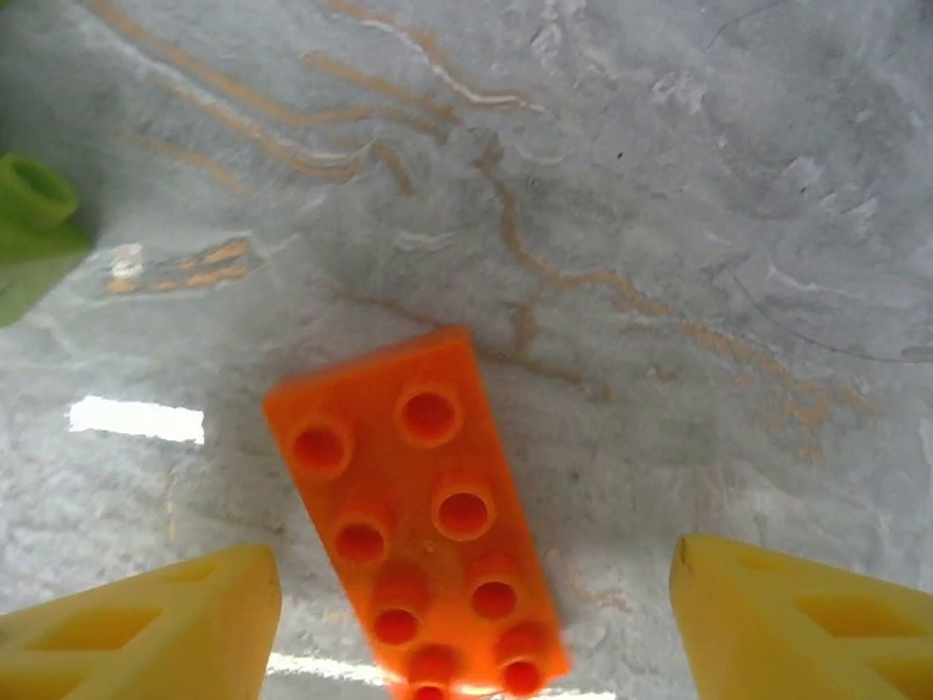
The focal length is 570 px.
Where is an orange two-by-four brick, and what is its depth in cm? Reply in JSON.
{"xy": [387, 436], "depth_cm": 8.3}
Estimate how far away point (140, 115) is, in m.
0.079
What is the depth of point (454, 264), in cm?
8.6
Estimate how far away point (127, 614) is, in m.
0.071
